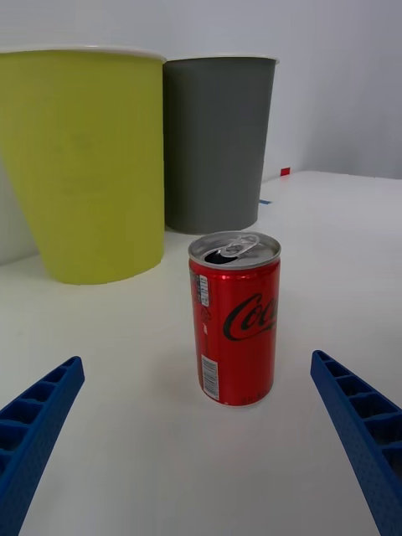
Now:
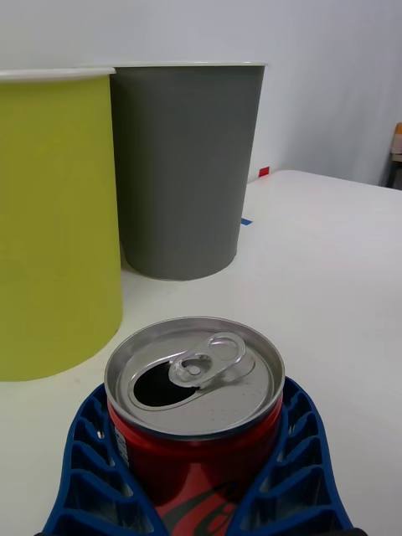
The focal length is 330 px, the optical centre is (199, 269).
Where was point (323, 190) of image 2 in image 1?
[337, 183]
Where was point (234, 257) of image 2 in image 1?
[254, 222]
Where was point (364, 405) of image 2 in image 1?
[352, 296]
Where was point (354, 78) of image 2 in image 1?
[368, 93]
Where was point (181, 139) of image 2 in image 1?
[211, 115]
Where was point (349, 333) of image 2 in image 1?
[346, 262]
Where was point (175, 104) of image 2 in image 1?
[207, 87]
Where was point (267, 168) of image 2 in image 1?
[288, 169]
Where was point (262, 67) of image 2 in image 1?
[273, 61]
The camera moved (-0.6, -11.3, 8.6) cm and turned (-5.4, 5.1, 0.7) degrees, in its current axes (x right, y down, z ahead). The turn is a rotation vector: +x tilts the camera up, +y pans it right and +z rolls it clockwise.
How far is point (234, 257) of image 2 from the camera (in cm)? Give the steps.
Match in image 1: (254, 222)
Lens distortion: small
Without the rotation = (254, 222) rotated by (5.4, -5.1, -0.7) degrees = (224, 190)
Shift in y = 190 - 257 = -67 px
Pixels from centre = 190 - 269 = -79 px
Depth = (focal length * move down - pixels from centre * move ahead) / shift = (330 * (-11.3) - (-79) * 8.6) / (-67) = (-3729 - (-679.4)) / (-67) = -3049.6 / (-67) = 45.5 cm
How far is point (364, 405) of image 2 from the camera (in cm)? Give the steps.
Match in image 1: (352, 296)
Lens distortion: small
Without the rotation = (352, 296) rotated by (5.4, -5.1, -0.7) degrees = (317, 263)
Shift in y = 263 - 405 = -142 px
Pixels from centre = 263 - 269 = -6 px
Depth = (focal length * move down - pixels from centre * move ahead) / shift = (330 * (-11.3) - (-6) * 8.6) / (-142) = (-3729 - (-51.6)) / (-142) = -3677.4 / (-142) = 25.9 cm
